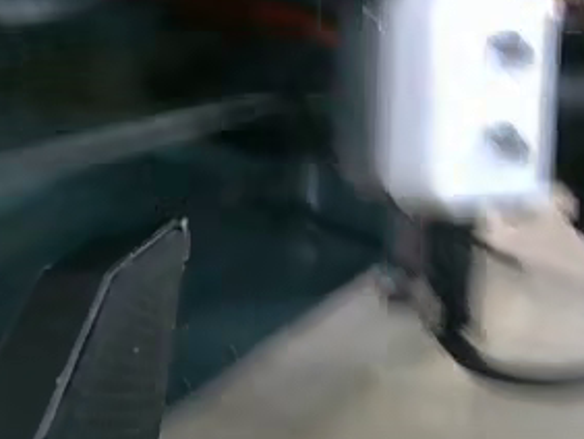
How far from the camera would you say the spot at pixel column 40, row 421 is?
Looks like 6.4 cm.

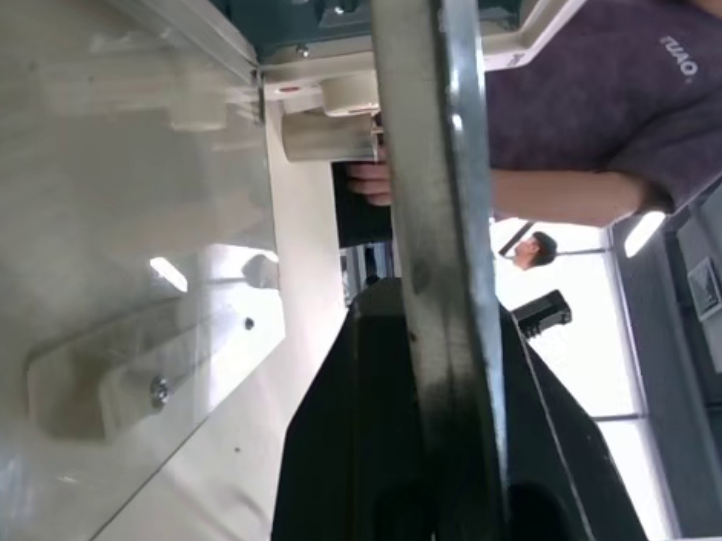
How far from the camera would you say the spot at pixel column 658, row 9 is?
Looks like 88.5 cm.

